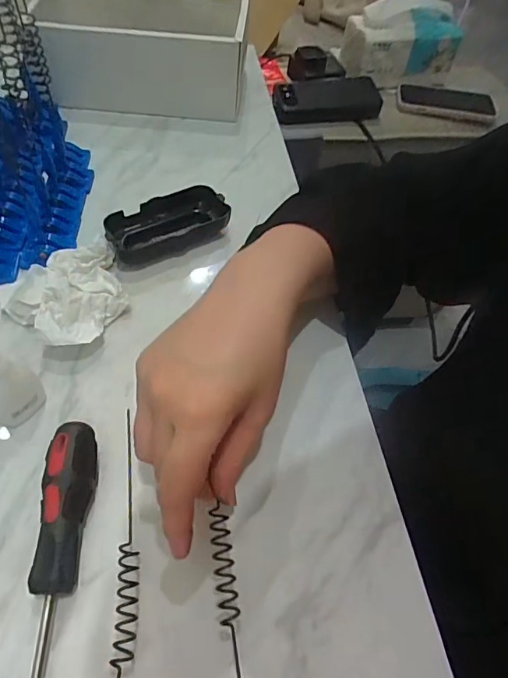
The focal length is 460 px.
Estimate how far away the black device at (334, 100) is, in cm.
68.5
